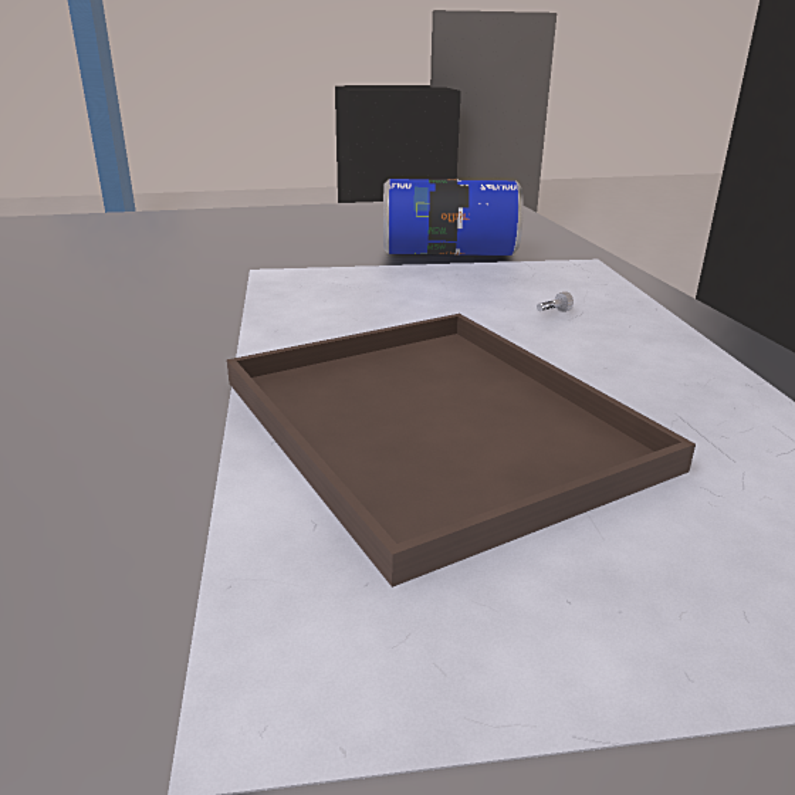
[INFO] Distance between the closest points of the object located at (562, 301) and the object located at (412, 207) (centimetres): 11
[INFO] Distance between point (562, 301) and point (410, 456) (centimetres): 24
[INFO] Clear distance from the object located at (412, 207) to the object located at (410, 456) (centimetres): 17
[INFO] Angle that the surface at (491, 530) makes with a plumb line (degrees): 0
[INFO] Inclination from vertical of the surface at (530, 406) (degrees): 90
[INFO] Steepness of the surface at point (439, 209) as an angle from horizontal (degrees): 65
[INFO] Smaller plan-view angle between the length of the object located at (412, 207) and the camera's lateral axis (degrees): 1
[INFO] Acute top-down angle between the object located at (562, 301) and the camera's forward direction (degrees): 58
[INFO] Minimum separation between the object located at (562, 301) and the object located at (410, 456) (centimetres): 7
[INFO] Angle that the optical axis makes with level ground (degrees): 27
